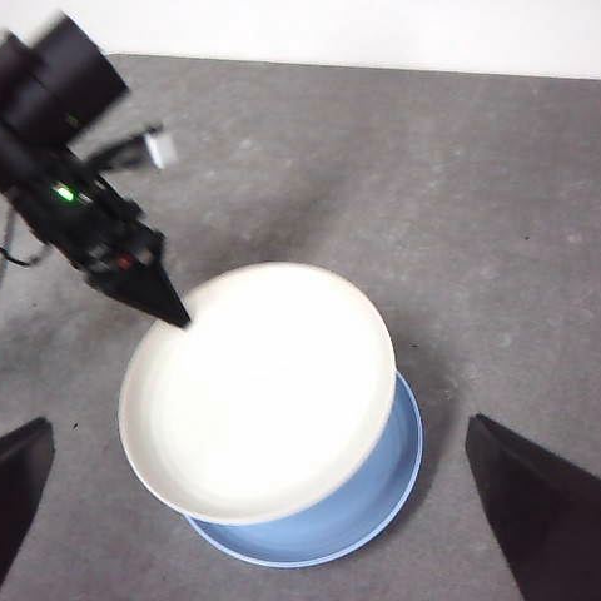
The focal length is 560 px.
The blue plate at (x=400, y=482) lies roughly 12 in from the fingertips.
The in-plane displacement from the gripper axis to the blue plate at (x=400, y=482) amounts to 4 in right and 8 in down.
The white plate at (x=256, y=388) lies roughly 11 in from the fingertips.
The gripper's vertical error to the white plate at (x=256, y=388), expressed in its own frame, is 5 in down.
